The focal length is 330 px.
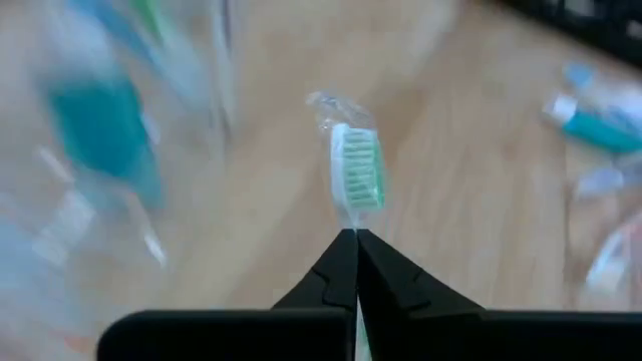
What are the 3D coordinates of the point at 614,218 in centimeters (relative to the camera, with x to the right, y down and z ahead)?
(24.2, 2.9, 26.7)

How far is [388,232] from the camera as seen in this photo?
8.35 inches

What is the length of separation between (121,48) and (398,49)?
0.837ft

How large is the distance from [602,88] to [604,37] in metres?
0.114

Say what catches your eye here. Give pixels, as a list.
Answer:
- wrapped green toothbrush [359, 175]

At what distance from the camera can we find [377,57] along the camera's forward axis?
12.71 inches

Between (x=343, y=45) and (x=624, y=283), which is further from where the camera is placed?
(x=343, y=45)

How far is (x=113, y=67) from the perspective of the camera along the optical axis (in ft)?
0.786

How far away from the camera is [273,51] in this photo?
29.1 cm

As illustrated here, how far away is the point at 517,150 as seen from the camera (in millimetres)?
289

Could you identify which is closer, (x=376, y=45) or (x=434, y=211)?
(x=434, y=211)

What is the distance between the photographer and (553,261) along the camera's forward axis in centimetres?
22.8

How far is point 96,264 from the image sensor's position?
0.535 feet

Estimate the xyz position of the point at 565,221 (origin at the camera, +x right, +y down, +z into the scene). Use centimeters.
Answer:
(19.0, 2.9, 25.3)

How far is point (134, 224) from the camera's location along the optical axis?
0.179 metres

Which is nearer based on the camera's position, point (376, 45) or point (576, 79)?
point (376, 45)

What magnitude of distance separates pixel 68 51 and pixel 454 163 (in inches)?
12.09

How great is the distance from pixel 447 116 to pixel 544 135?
0.103 metres
